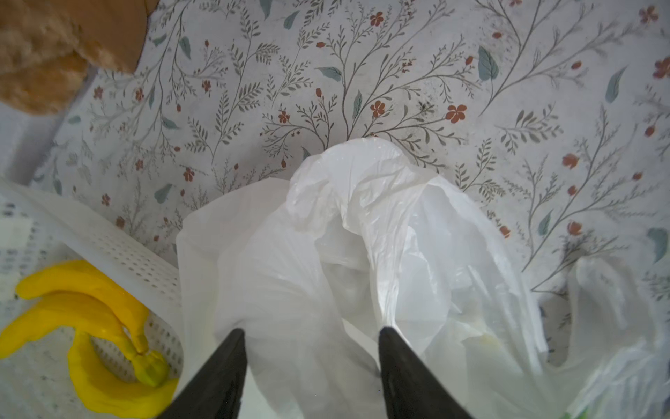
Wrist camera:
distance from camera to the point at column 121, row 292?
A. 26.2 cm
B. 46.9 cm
A. 26.2 cm
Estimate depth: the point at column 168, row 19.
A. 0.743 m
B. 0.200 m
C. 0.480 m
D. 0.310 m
D. 0.310 m
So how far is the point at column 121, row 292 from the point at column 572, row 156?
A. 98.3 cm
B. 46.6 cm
B. 46.6 cm
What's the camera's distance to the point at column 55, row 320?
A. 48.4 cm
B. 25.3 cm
B. 25.3 cm
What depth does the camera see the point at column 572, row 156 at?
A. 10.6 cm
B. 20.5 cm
B. 20.5 cm
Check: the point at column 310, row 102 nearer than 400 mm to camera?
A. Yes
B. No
A. Yes
